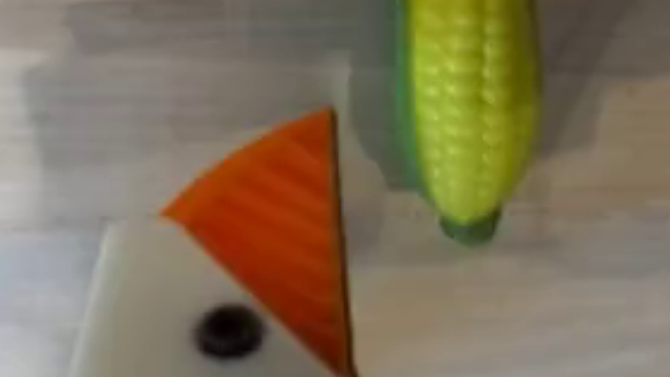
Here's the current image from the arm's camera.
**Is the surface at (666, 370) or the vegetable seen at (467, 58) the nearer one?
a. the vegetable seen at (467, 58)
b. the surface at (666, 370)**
a

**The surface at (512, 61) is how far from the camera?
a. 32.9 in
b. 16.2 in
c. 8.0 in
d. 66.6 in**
c

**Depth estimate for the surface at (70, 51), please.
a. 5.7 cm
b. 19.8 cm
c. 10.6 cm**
b

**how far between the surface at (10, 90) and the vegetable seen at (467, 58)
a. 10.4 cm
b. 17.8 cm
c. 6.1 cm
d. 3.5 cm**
a

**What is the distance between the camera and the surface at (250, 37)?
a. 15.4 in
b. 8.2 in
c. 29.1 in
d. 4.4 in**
b

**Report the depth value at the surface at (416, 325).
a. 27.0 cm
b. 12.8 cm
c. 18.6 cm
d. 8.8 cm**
a

